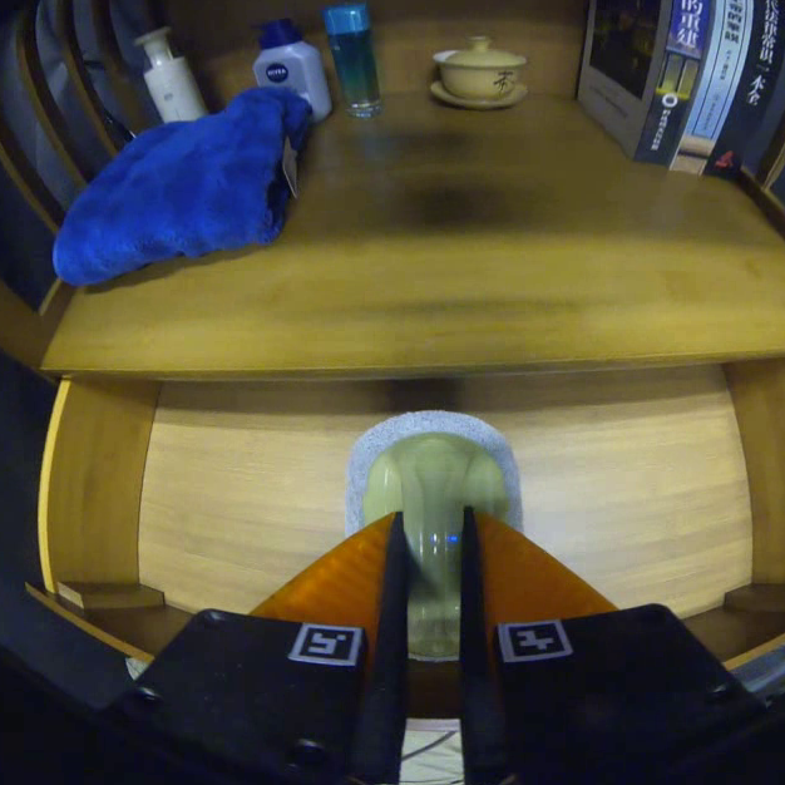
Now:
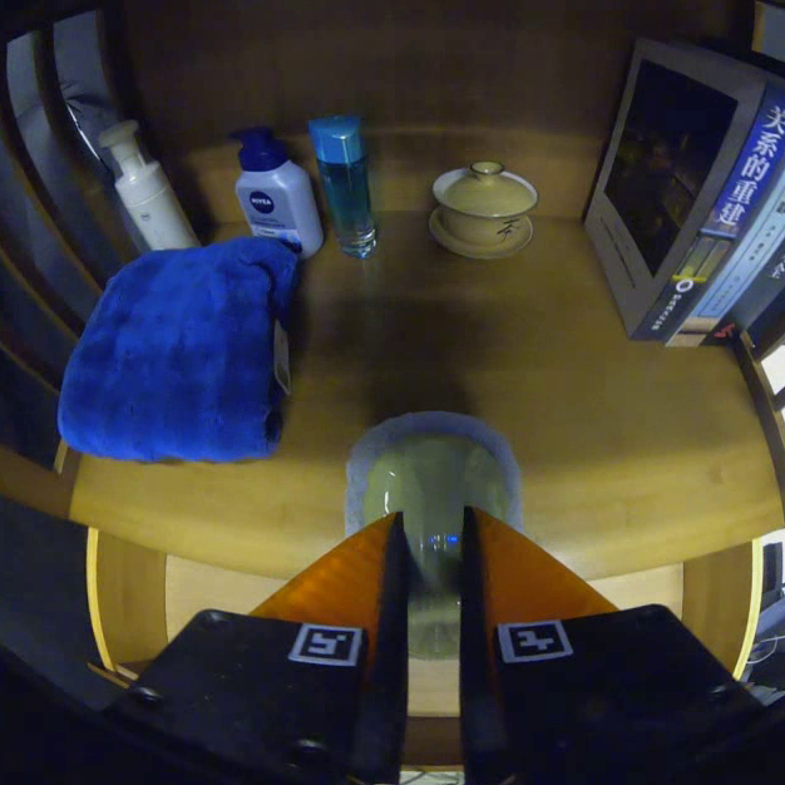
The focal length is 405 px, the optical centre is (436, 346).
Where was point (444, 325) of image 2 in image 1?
[450, 150]
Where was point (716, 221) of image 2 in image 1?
[677, 42]
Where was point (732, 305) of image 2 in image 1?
[722, 127]
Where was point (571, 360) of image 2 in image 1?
[577, 171]
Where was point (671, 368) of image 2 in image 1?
[679, 186]
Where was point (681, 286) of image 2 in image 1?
[667, 101]
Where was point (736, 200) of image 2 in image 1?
[686, 26]
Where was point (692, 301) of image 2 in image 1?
[682, 117]
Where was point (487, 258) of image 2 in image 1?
[485, 107]
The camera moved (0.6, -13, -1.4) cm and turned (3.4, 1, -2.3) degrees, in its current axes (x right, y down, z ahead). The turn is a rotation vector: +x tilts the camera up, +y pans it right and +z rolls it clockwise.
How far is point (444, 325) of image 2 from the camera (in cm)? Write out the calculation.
In image 1: (450, 150)
Lens distortion: too large to triangulate
Estimated depth ≈ 28.5 cm
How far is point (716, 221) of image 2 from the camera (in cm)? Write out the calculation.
In image 1: (677, 42)
Lens distortion: too large to triangulate
Estimated depth ≈ 16.9 cm
